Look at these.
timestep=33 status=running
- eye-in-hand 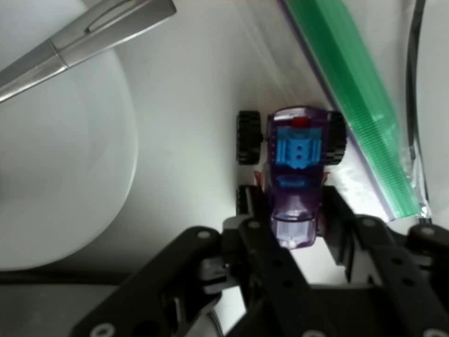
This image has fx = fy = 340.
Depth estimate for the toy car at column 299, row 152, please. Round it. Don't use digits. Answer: fourteen centimetres
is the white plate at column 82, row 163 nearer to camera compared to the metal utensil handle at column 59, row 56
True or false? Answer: false
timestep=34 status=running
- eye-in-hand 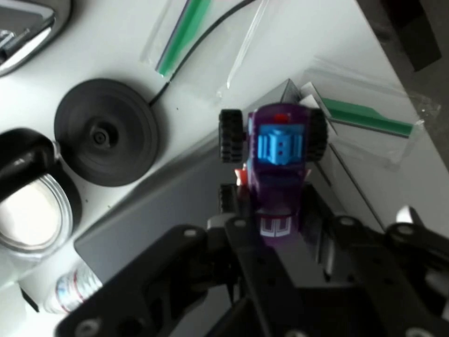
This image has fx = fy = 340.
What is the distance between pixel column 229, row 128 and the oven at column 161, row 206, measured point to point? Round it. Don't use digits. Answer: twelve centimetres
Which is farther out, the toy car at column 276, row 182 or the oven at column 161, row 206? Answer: the oven
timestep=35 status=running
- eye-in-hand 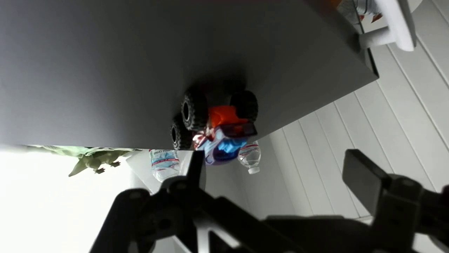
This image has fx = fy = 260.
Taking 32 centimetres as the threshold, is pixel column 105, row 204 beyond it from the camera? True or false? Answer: true
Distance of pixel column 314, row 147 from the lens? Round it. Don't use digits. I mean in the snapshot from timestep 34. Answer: fifteen centimetres
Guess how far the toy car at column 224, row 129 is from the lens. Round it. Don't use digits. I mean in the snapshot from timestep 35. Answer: seventeen centimetres
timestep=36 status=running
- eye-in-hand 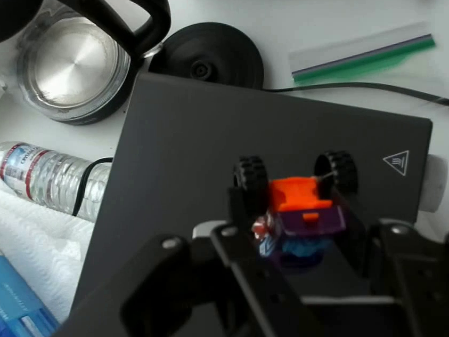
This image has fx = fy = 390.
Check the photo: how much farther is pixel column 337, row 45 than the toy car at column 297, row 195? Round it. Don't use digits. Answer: thirty-two centimetres
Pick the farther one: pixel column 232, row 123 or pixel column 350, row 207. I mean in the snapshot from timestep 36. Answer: pixel column 232, row 123
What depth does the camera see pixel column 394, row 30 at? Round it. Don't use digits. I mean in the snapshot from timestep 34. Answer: one hundred nine centimetres
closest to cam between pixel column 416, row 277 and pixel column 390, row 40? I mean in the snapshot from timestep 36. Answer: pixel column 416, row 277
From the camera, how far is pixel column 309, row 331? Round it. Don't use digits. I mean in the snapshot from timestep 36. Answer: eight centimetres
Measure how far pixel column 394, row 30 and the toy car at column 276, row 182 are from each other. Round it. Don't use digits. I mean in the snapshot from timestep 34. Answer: one hundred sixteen centimetres
